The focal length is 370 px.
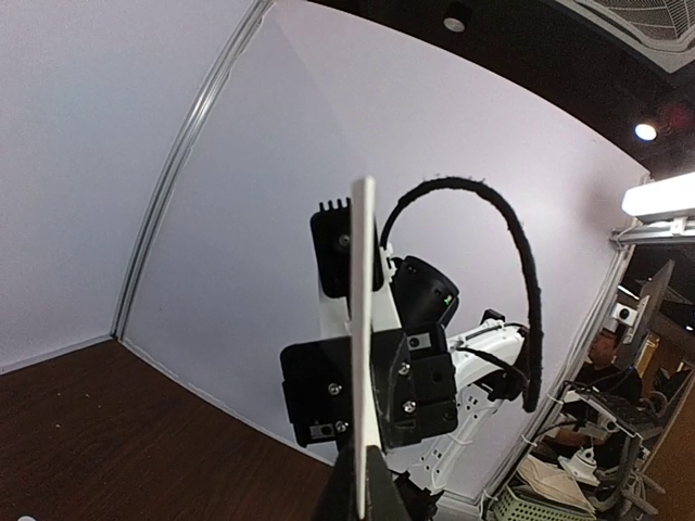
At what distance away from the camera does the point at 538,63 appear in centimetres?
212.3

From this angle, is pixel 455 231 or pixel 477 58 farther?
pixel 477 58

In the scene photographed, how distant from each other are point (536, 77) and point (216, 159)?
8.312 feet

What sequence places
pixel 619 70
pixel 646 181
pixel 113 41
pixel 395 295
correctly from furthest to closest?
pixel 619 70 → pixel 646 181 → pixel 113 41 → pixel 395 295

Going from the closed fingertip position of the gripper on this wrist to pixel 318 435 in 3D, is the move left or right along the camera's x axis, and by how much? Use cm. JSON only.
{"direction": "left", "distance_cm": 2.3}

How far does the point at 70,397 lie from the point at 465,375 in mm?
658

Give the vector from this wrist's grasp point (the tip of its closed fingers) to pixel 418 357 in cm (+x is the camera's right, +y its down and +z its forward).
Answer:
(3.6, 0.0, 12.4)

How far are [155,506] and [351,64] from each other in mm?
914

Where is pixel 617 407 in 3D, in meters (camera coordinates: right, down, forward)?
(0.554, 0.289, 0.607)

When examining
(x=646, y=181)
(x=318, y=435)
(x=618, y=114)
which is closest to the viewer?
(x=318, y=435)

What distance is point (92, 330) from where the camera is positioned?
2.327 ft

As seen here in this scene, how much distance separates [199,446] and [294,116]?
70.3cm

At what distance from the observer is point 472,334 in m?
0.44

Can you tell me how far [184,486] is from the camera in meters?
0.47

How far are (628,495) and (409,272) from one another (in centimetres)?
202.1

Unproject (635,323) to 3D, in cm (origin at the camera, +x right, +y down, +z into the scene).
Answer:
(60.0, 11.3, 62.6)

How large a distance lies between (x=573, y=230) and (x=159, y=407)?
94.3 centimetres

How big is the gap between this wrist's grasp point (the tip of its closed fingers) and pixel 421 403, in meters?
0.12

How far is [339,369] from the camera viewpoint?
188 millimetres

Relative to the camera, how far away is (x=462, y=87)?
709 millimetres

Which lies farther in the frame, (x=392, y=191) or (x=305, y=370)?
(x=392, y=191)

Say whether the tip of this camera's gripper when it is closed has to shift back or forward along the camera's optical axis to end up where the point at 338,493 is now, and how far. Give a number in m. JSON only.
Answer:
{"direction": "back", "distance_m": 0.025}

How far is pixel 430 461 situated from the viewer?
515 millimetres

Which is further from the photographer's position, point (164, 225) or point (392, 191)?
point (164, 225)

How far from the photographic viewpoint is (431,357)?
0.21 m

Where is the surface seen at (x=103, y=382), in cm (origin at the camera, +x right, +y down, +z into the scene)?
(-50.9, 22.3, 59.2)

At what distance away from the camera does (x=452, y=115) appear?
71.6cm
